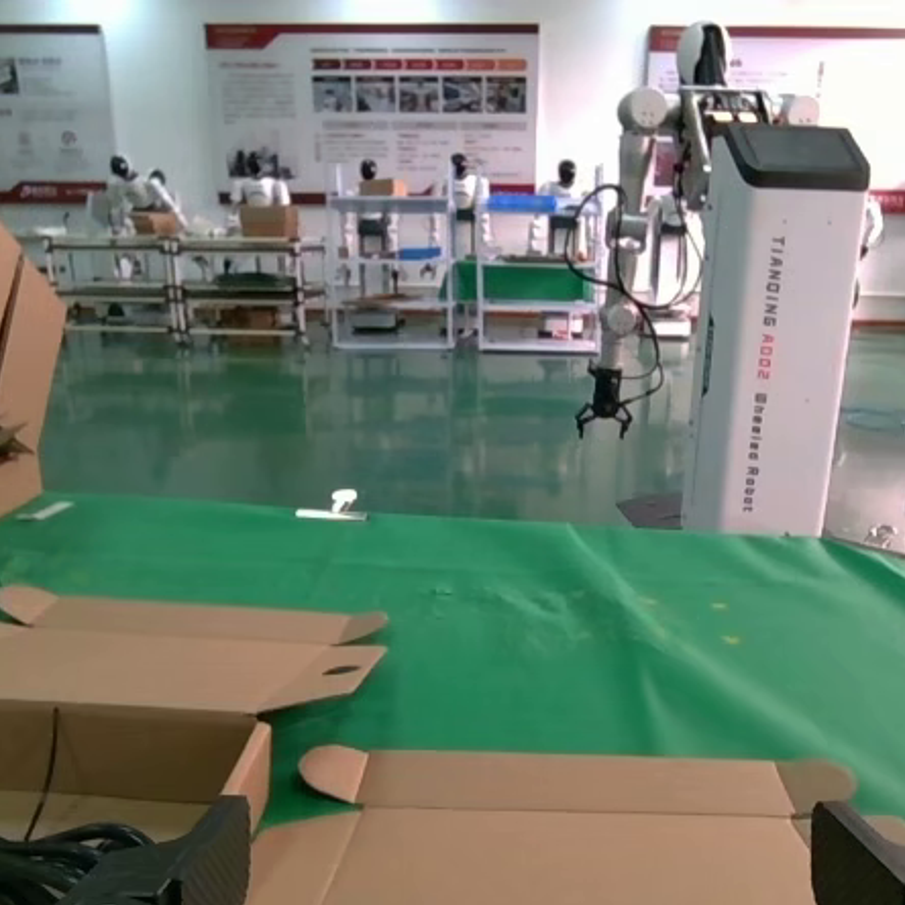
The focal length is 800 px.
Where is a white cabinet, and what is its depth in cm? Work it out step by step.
Pixel: (777, 329)
Endpoints: (699, 323), (849, 336)
Apparent size = sqrt((849 - 699)^2 + (336 - 323)^2) = 151 px
Real size: about 29.4 cm
Distance = focal length * real size / apparent size = 800 * 29.4 / 151 = 155.8 cm
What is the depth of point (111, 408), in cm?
414.6
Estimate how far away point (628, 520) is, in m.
1.982
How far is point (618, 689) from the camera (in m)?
0.544
